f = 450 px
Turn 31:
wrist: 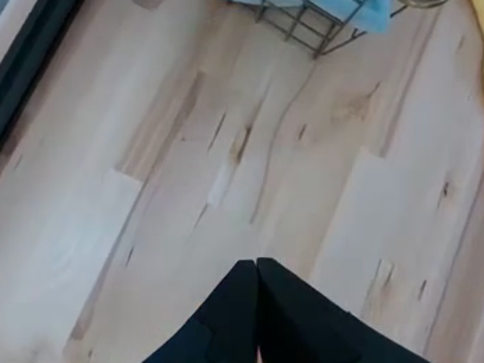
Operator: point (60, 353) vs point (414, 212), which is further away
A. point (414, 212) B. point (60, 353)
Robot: A
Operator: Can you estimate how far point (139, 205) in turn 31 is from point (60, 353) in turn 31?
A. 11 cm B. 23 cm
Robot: A
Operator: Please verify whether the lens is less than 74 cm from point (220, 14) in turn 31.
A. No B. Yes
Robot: B
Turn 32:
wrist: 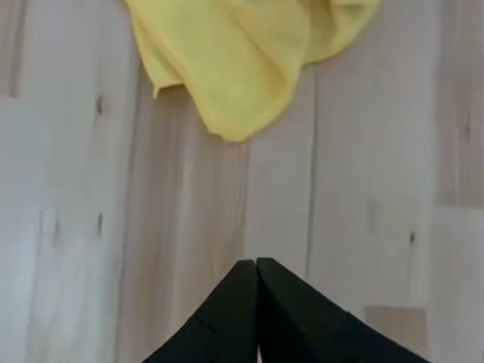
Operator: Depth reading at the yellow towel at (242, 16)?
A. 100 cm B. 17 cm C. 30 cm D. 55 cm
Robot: C
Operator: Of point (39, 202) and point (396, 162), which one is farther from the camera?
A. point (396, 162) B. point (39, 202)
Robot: A
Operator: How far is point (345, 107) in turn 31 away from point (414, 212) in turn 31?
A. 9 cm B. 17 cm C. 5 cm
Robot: A
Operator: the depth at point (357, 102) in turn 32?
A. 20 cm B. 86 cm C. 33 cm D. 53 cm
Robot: C
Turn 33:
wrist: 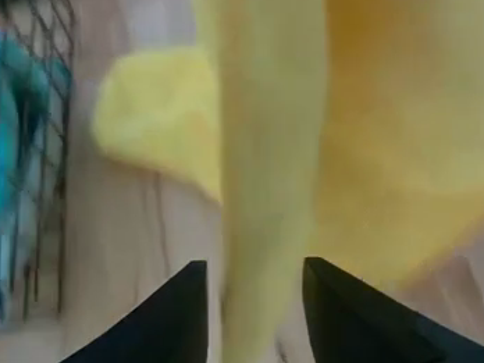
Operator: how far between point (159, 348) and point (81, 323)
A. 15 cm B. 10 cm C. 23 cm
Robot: C
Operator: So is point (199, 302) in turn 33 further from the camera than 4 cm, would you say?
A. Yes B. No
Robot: A
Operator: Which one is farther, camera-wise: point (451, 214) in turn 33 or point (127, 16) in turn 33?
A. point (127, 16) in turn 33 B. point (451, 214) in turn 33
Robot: A
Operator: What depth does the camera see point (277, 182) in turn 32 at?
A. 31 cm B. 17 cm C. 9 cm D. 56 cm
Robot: A
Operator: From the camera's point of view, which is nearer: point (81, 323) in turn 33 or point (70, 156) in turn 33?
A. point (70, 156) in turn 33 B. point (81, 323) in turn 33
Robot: B
